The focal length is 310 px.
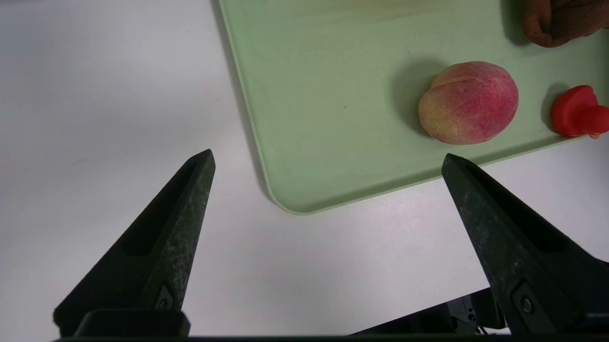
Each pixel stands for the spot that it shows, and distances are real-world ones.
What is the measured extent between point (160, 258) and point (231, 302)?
0.800ft

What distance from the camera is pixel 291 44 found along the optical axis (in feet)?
0.893

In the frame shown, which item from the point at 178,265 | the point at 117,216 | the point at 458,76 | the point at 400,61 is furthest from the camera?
the point at 400,61

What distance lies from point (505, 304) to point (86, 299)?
10.6cm

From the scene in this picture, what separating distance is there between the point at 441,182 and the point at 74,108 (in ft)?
1.127

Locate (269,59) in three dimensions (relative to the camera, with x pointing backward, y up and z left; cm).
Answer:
(-27.1, 10.1, 3.1)

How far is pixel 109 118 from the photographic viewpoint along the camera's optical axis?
10.15 inches

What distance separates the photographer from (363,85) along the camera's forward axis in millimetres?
287

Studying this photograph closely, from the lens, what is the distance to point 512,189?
1.075 feet

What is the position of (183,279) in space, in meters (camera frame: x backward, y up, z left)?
(-0.090, -0.032, 0.036)

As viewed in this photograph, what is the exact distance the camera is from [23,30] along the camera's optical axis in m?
0.241

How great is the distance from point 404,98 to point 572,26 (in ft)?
0.502

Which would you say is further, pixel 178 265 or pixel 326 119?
pixel 326 119

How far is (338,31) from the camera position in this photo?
0.277 metres

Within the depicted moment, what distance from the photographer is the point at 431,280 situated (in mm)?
325

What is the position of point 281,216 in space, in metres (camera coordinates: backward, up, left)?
(-0.291, -0.041, 0.021)

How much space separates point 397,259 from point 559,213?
0.197m

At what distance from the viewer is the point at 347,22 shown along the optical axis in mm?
278

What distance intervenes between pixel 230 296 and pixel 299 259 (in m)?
0.074

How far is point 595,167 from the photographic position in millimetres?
340

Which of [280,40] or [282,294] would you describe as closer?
[280,40]

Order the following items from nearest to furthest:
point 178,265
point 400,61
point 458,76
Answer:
1. point 178,265
2. point 458,76
3. point 400,61

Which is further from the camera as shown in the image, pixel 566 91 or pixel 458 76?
pixel 566 91
